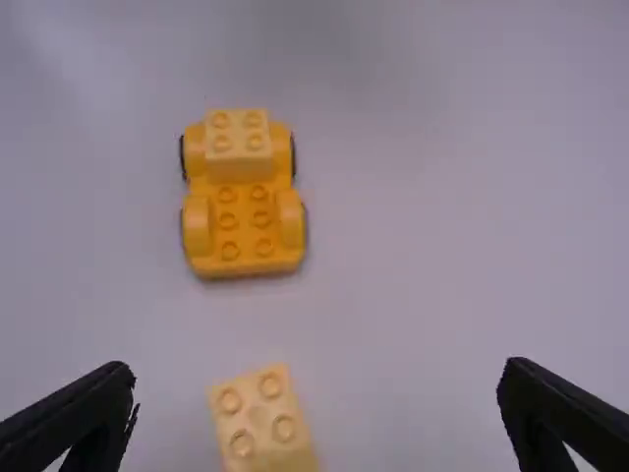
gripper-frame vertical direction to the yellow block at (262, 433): Down.
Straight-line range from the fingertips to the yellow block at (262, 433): 2.6 inches.
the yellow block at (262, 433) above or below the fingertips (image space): Below.
